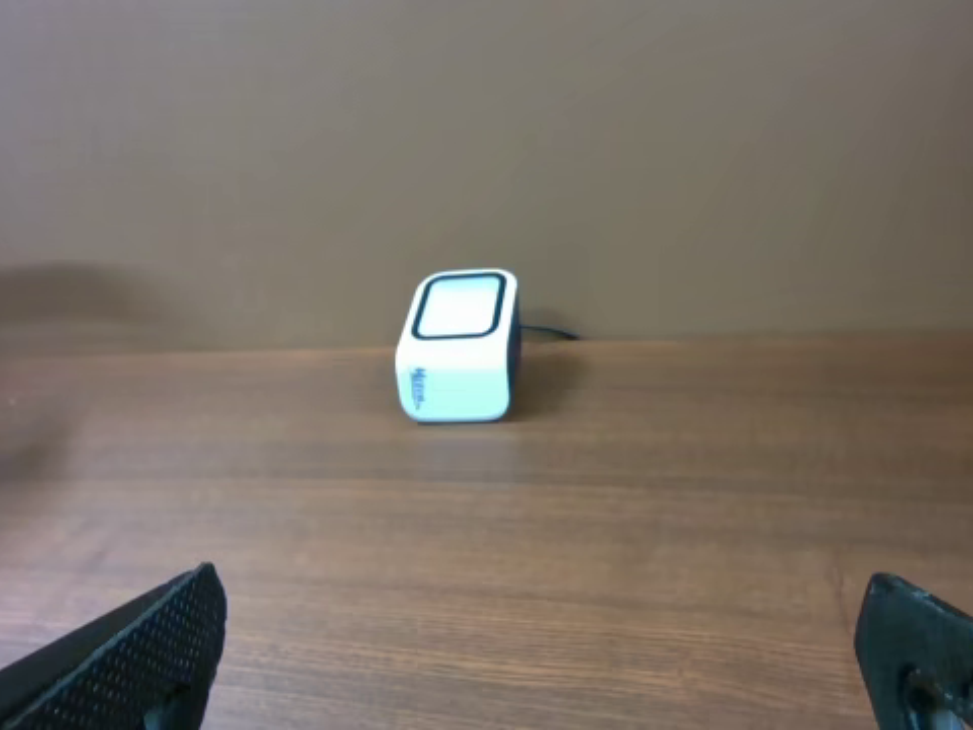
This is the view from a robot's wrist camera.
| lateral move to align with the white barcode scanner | left by 7cm |
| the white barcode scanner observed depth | 51cm |
